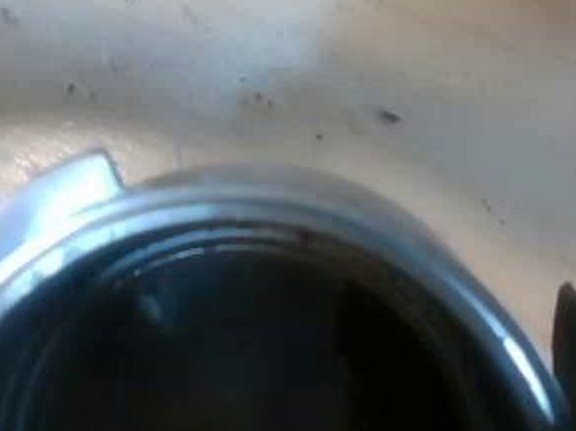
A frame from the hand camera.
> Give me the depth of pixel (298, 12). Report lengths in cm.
23.2 centimetres, roughly.
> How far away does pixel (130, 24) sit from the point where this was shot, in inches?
Its depth is about 9.3 inches.
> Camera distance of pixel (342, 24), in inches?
9.1 inches from the camera.
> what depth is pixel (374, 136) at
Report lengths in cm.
Close to 23.5 centimetres.
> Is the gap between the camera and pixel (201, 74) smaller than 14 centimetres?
No.
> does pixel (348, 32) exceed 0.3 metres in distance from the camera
No.
